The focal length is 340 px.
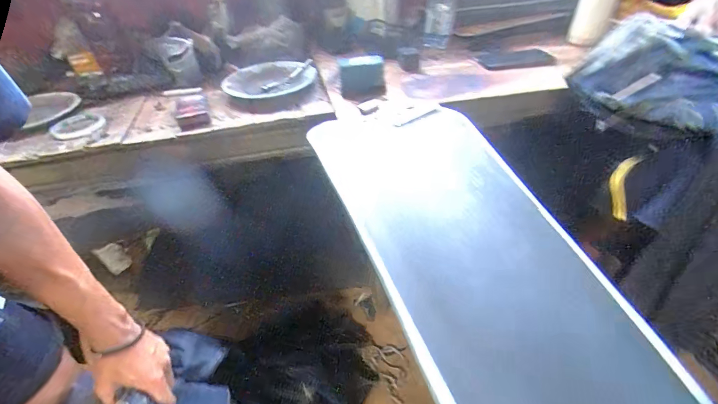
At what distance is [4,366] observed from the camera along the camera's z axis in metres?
0.421

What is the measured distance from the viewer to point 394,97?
0.649 meters

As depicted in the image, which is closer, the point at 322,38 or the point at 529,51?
the point at 529,51

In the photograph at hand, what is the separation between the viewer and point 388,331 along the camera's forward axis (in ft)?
3.779

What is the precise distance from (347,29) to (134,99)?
0.546 meters

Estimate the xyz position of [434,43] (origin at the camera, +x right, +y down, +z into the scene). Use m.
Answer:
(0.199, -0.420, 0.904)

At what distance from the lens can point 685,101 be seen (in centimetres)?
51.3

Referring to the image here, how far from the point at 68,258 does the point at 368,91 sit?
0.528m

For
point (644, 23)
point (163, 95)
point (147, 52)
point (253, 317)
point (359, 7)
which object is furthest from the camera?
point (253, 317)

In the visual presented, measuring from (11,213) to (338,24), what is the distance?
80.2 cm

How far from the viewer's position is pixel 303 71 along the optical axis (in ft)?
2.509

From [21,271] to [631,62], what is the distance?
89.5 cm

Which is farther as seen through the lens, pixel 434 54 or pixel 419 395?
pixel 419 395

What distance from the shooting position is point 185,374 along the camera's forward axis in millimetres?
566

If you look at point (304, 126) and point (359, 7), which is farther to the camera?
point (359, 7)

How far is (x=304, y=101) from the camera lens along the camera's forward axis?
0.673 metres

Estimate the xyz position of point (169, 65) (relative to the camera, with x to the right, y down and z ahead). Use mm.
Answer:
(-409, -294, 736)

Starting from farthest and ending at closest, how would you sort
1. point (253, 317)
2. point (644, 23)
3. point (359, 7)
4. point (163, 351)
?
point (253, 317) > point (359, 7) > point (644, 23) > point (163, 351)

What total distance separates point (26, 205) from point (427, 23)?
2.921ft

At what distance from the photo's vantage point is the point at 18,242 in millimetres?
372

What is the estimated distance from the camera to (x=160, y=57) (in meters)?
0.779

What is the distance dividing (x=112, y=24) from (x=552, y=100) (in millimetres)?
1022

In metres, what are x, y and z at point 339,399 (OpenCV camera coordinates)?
(-0.053, 0.546, 0.948)
